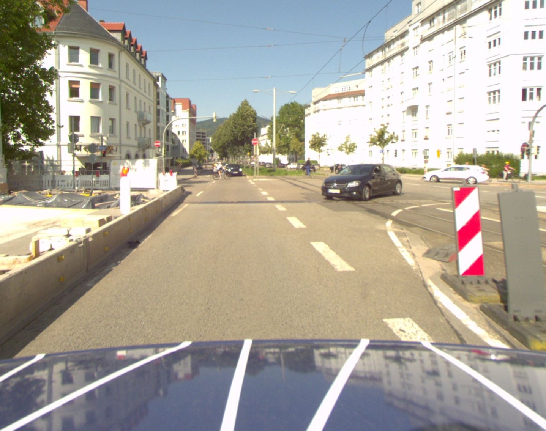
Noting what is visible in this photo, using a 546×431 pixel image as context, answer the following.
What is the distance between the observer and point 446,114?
136 ft

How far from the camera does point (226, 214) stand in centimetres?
1114

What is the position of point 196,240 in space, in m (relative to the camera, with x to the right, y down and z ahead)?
(-1.69, 0.53, 7.60)

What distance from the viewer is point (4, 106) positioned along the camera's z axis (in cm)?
1794

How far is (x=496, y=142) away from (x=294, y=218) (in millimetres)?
33625

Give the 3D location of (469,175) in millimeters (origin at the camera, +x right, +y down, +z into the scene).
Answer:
(15223, -3263, 27950)

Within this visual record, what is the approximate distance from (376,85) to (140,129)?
3911 centimetres

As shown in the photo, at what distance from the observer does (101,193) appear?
1750 centimetres

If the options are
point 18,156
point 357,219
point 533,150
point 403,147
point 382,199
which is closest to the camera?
point 357,219

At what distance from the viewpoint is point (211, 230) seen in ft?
28.2

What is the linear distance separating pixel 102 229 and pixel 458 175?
28.2 meters

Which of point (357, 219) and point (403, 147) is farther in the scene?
point (403, 147)

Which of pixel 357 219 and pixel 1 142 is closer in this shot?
pixel 357 219

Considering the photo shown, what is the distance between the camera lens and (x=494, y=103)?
1376 inches

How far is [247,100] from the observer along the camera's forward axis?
44928mm

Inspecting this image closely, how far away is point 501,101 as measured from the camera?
33873mm

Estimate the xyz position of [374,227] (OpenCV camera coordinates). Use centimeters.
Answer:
(248, 27, 889)

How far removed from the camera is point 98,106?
32382 millimetres

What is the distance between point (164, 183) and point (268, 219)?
11.1 metres

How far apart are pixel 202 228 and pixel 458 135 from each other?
39604 millimetres

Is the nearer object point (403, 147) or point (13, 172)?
point (13, 172)

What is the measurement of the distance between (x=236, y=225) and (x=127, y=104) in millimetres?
34355

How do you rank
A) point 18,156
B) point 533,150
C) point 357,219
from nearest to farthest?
point 357,219 < point 18,156 < point 533,150
